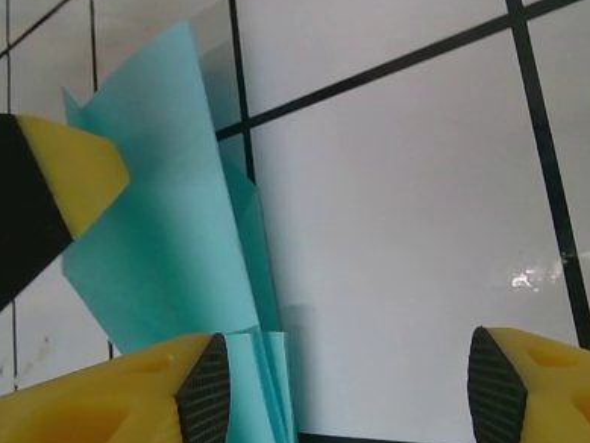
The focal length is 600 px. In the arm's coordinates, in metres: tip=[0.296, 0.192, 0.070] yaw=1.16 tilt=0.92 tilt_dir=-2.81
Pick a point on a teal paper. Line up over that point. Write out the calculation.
Teal paper: pixel (173, 264)
Going straight down, the gripper lands at: (522, 319)
Error right in the picture ≈ -0.117 m
Error up in the picture ≈ 0.011 m
Picture right, in the arm's axes = (cos(yaw), sin(yaw)) = (cos(1.16), sin(1.16)) = (0.399, 0.917)
Picture up, in the arm's axes = (-sin(yaw), cos(yaw)) = (-0.917, 0.399)
Move = error right × picture right + error up × picture up = -0.117 × (0.399, 0.917) + 0.011 × (-0.917, 0.399) = (-0.057, -0.103) m
Target = tip + move = (0.296, 0.192) + (-0.057, -0.103) = (0.239, 0.089) m
Length of the move = √((-0.057)² + (-0.103)²) = 0.118 m
Lined up already (within 0.02 m)? 0.118 ≥ 0.02, so no
